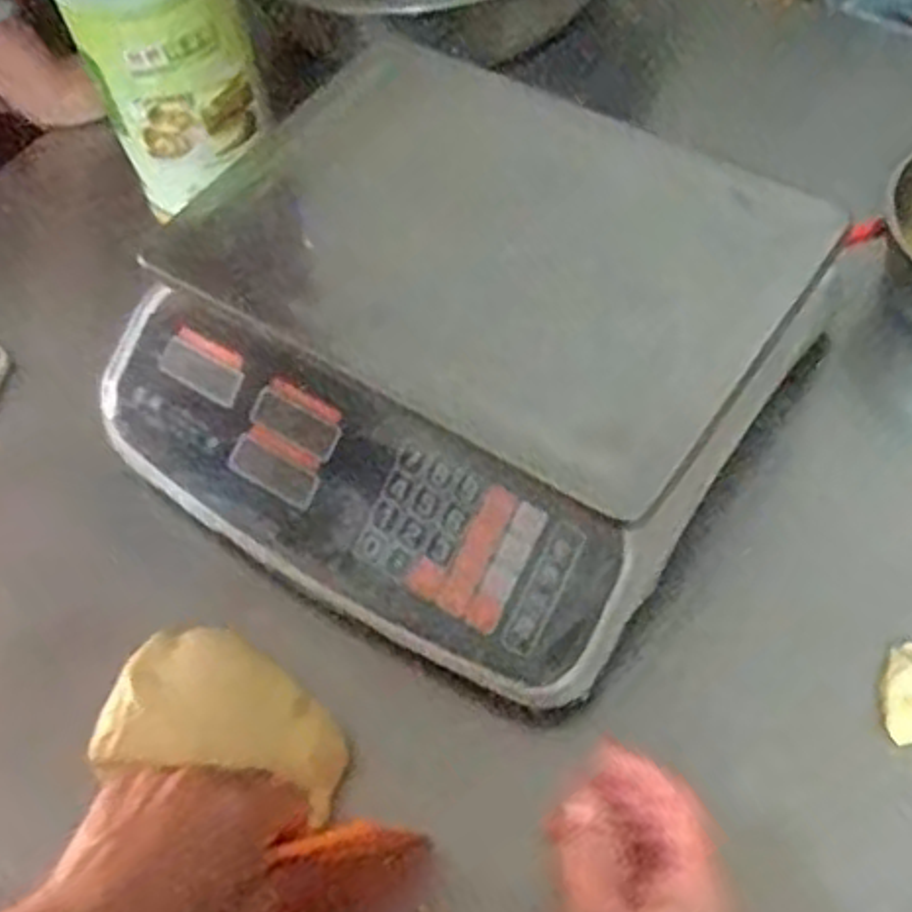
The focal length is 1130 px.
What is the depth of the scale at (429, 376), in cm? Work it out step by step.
Edge pixels: (154, 231), (670, 564)
Physical size ≈ 33.7 cm
Size in pixels = sqrt((670 - 154)^2 + (564 - 231)^2) = 614 px
Distance = focal length * physical size / size in pixels = 1130 * 33.7 / 614 = 62.0 cm
